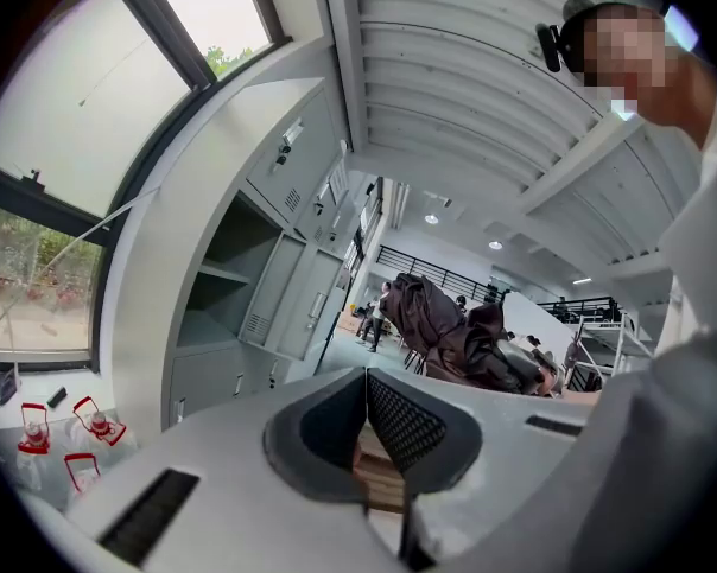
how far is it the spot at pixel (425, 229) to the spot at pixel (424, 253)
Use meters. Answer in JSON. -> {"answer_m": 0.902}
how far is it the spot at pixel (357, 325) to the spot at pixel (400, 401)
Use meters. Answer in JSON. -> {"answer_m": 5.174}
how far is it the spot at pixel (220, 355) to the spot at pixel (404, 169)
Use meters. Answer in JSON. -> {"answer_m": 2.090}
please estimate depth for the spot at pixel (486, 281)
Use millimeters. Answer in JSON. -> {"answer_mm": 6049}
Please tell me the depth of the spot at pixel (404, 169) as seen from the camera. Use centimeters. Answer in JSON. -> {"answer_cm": 164.9}
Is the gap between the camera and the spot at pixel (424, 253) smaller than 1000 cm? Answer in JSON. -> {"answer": true}
